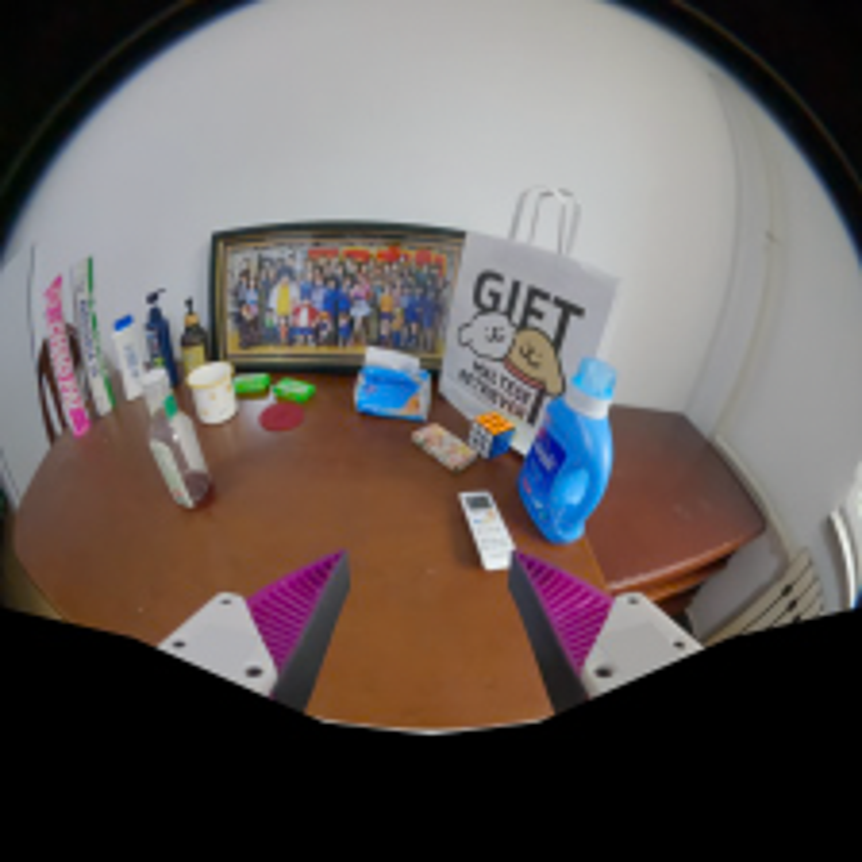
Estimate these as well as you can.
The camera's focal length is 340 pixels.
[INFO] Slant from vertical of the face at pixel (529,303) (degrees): 1
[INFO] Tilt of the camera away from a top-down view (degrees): 54
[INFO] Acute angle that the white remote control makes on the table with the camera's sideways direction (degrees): 80
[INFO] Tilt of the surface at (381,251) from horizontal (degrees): 78
